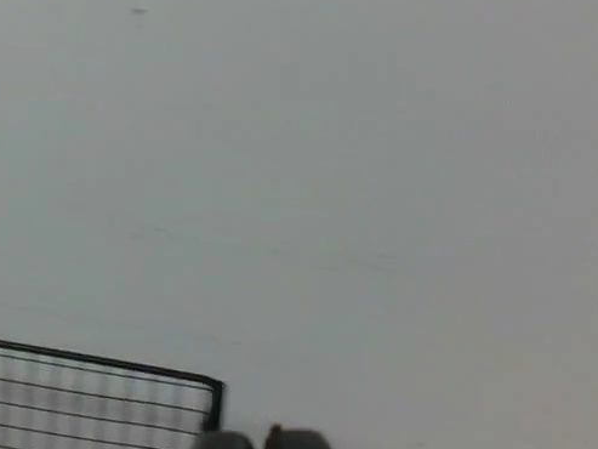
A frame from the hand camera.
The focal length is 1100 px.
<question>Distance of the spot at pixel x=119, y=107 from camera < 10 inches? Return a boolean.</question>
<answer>false</answer>
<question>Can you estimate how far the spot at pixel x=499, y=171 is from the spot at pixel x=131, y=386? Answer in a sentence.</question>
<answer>The spot at pixel x=131, y=386 and the spot at pixel x=499, y=171 sit about 8.8 inches from each other.</answer>
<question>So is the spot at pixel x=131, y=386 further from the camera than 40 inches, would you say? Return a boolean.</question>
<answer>false</answer>
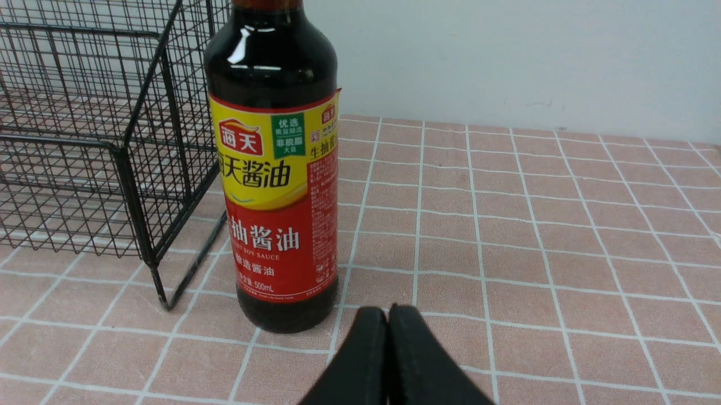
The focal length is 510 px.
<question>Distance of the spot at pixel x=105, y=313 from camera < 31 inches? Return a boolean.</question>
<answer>true</answer>
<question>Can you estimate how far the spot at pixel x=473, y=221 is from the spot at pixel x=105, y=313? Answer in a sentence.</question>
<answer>The spot at pixel x=105, y=313 and the spot at pixel x=473, y=221 sit about 13.2 inches from each other.</answer>
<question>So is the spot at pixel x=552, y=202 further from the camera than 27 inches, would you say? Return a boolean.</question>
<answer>false</answer>
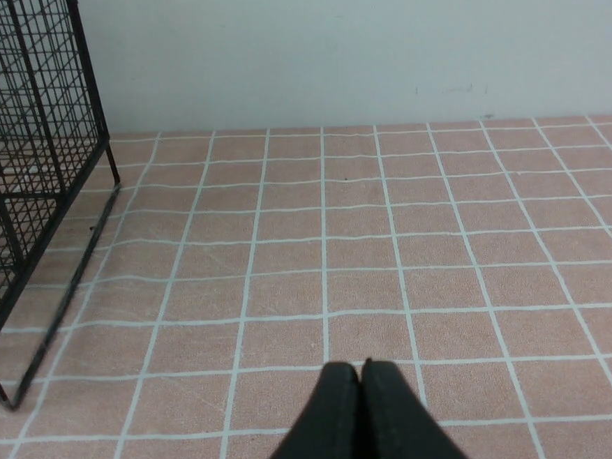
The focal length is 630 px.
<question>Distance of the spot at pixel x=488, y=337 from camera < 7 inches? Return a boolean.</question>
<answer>false</answer>
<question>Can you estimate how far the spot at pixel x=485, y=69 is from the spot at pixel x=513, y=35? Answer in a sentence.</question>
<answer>The spot at pixel x=513, y=35 and the spot at pixel x=485, y=69 sit about 1.7 inches from each other.</answer>
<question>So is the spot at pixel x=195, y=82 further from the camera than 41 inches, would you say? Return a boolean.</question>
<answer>false</answer>
